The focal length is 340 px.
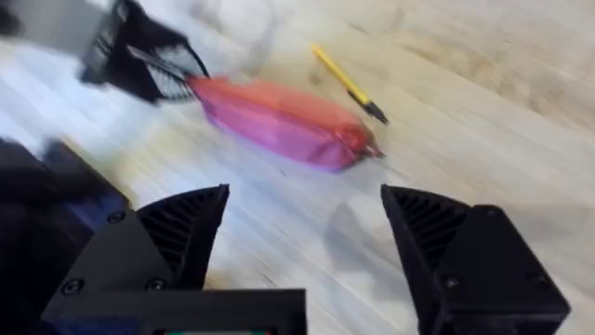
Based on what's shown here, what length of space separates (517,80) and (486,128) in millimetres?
62

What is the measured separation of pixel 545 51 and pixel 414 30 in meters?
0.142

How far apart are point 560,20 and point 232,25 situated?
407mm

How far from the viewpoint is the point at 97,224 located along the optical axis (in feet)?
1.709

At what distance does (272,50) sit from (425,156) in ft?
0.819

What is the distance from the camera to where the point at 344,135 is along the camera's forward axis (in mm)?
353

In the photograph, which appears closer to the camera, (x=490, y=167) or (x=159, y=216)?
(x=159, y=216)

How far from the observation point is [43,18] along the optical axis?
0.629 m

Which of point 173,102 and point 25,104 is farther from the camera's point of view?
point 25,104

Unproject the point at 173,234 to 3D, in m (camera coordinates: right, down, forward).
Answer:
(-0.052, 0.029, 0.139)

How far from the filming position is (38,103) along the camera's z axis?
0.608 meters

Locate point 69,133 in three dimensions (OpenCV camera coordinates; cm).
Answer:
(-39.4, -4.9, 57.5)

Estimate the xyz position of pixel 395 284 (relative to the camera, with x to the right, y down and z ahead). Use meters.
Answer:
(0.108, 0.140, 0.392)

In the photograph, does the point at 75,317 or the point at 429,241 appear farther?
the point at 429,241

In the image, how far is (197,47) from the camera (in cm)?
51.7

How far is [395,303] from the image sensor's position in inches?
15.36

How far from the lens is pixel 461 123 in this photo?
38.7 cm

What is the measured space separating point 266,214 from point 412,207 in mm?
312

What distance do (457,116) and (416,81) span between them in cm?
6.3

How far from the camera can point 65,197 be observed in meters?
0.507

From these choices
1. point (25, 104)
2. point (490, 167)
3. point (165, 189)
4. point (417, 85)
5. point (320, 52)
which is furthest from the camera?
point (25, 104)

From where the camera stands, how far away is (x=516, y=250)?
0.117 metres

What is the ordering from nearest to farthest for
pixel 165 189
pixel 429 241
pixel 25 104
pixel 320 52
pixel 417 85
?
pixel 429 241
pixel 417 85
pixel 320 52
pixel 165 189
pixel 25 104
